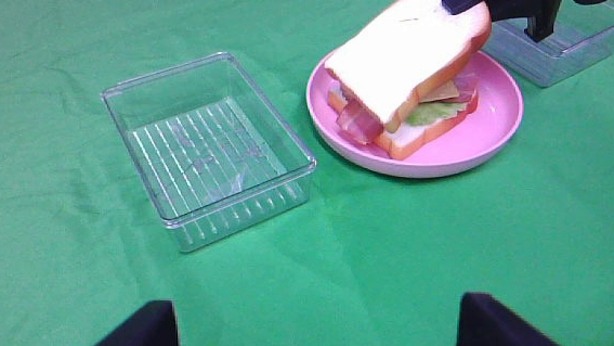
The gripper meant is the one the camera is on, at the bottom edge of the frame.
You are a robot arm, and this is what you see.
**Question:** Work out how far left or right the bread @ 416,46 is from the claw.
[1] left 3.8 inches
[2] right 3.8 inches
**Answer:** [2]

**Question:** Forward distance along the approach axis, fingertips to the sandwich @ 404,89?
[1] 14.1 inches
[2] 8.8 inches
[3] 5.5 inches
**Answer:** [1]

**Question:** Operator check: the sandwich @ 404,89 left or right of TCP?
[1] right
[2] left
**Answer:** [1]

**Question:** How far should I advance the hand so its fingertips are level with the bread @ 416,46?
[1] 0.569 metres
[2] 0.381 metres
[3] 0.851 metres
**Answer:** [2]

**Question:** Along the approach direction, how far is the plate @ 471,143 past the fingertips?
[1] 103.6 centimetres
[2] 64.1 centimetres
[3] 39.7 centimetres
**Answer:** [3]

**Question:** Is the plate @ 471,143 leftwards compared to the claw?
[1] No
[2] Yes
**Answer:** [1]

